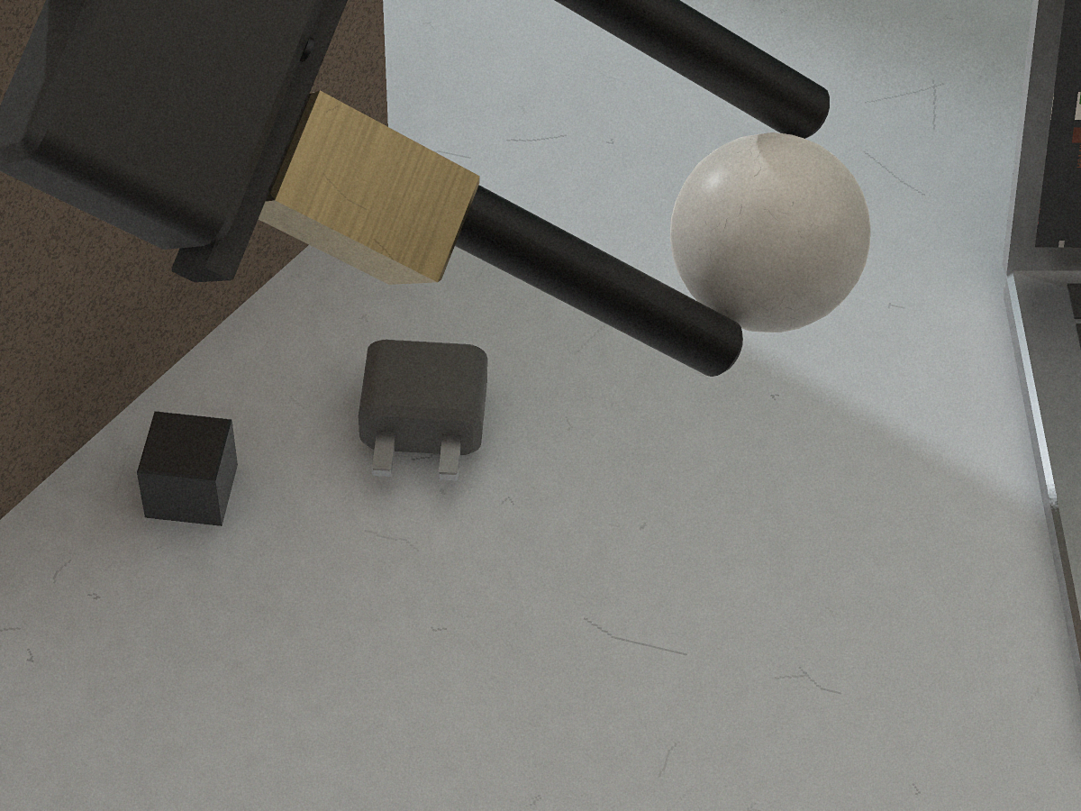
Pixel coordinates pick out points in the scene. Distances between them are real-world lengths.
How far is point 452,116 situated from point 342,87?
8.6cm

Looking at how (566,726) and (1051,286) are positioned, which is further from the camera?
(1051,286)

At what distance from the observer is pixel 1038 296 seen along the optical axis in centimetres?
83.8

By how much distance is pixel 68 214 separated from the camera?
2.393 ft

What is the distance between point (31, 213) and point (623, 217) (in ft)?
0.806

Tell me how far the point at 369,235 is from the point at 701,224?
0.261 feet

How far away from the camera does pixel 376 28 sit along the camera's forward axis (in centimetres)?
82.9

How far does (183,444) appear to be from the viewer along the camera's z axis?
770mm

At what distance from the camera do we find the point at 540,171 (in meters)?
0.890

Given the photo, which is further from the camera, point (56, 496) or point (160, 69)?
point (56, 496)

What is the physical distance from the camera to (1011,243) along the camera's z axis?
841 millimetres

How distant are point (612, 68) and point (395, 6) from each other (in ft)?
0.305

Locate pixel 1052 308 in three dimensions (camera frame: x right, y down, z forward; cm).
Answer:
(18.1, -3.4, 83.5)

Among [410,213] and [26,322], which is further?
[26,322]

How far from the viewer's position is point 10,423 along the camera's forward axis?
0.759m

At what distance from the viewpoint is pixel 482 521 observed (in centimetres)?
78.5

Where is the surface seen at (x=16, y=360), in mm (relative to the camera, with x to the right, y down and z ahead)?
(-165, -14, 745)
